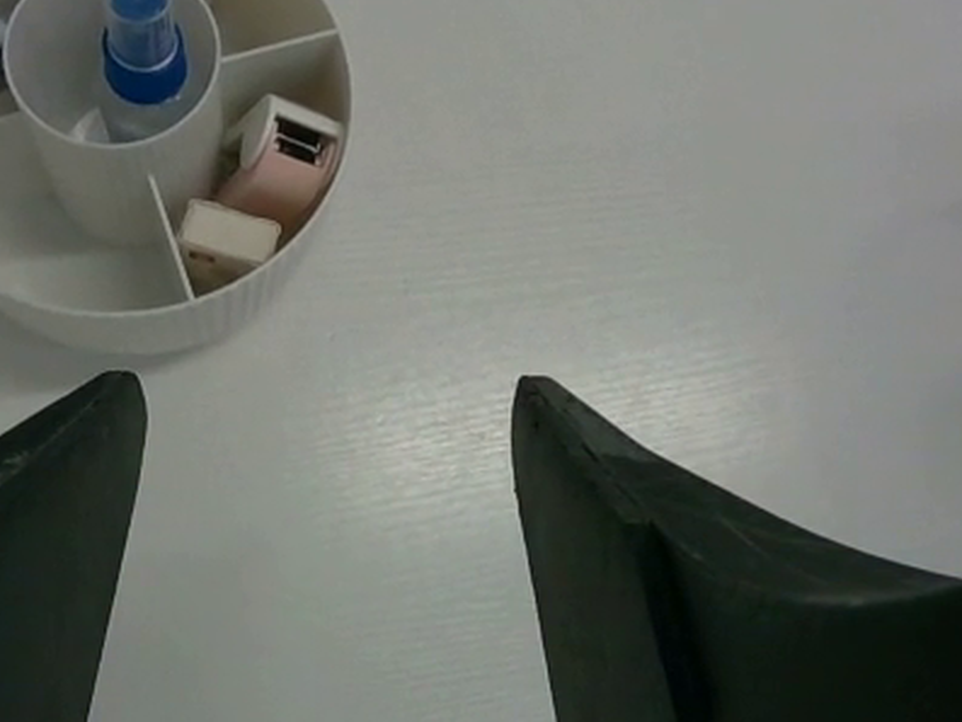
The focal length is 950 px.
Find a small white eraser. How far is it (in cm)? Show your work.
Pixel: (221, 241)
Endpoints: (179, 238), (259, 264)
Size in the image = sqrt((259 - 179)^2 + (264 - 238)^2) = 84 px
Physical size: about 2.7 cm
Depth = focal length * physical size / size in the image = 950 * 2.7 / 84 = 30.5 cm
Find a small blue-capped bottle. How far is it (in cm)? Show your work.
Pixel: (141, 44)
Endpoints: (102, 58), (185, 58)
Size in the image = 185 - 102 = 83 px
Physical size: about 2.2 cm
Depth = focal length * physical size / size in the image = 950 * 2.2 / 83 = 25.2 cm
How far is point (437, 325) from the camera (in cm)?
38.3
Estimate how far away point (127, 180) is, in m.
0.290
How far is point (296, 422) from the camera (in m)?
0.364
